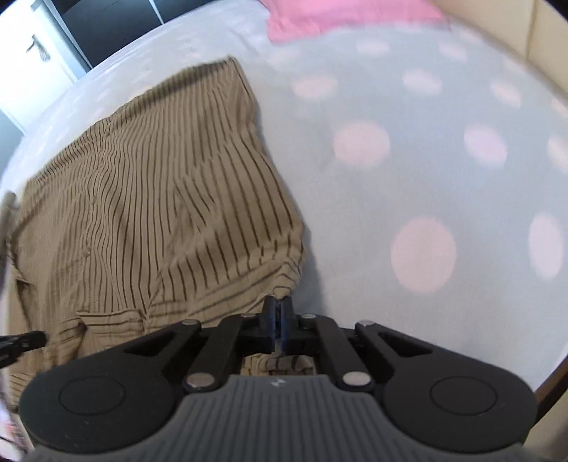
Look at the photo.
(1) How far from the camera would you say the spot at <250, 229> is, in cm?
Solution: Approximately 26.1 centimeters.
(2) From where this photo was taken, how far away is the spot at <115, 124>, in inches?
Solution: Close to 18.2 inches.
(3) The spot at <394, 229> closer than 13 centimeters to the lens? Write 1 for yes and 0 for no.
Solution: 0
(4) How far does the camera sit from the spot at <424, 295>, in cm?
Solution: Estimated at 21.2 centimeters.
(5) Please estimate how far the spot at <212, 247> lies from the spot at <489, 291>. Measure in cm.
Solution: Approximately 28.2 centimeters.
